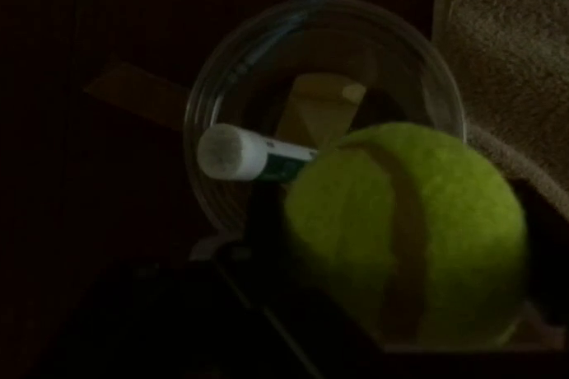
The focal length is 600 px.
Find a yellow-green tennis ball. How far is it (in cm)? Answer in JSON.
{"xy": [403, 213], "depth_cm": 13.0}
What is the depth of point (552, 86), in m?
0.296
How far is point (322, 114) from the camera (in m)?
0.275
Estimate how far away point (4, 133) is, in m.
0.317
